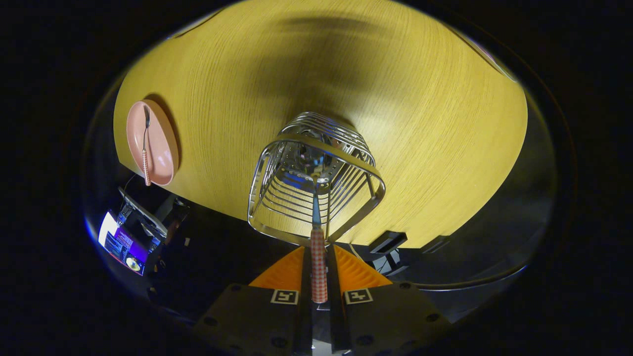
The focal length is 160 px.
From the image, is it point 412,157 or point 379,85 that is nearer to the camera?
point 379,85

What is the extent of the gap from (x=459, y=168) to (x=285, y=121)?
0.241m

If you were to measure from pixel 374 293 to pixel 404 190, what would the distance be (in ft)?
0.574

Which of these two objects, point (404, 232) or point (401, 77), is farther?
point (404, 232)

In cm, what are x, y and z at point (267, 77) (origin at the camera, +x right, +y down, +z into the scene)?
(-5.5, -12.7, 12.7)

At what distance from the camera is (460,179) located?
17.7 cm

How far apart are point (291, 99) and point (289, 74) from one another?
0.031 meters

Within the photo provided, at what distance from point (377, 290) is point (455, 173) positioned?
0.213m

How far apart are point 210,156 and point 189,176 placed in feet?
0.324

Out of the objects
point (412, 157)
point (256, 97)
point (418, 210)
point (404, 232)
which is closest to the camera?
point (256, 97)

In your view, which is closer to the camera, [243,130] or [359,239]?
[243,130]

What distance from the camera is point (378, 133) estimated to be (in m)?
0.156

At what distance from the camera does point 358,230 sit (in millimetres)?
273

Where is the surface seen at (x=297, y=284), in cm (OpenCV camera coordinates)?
(-1.4, 6.8, 7.8)

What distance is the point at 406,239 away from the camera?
0.850 ft

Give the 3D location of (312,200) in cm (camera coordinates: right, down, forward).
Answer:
(-1.3, 2.7, 24.1)

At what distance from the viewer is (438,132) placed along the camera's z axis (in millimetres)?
141

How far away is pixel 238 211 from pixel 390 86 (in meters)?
0.329

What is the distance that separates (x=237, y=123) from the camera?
16.5 centimetres

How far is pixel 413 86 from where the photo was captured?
0.375 feet

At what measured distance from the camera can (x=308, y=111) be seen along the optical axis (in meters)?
0.149

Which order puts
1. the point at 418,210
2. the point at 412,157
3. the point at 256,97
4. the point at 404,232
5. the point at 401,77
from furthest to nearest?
the point at 404,232 → the point at 418,210 → the point at 412,157 → the point at 256,97 → the point at 401,77

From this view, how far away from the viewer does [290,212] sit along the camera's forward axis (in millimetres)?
270
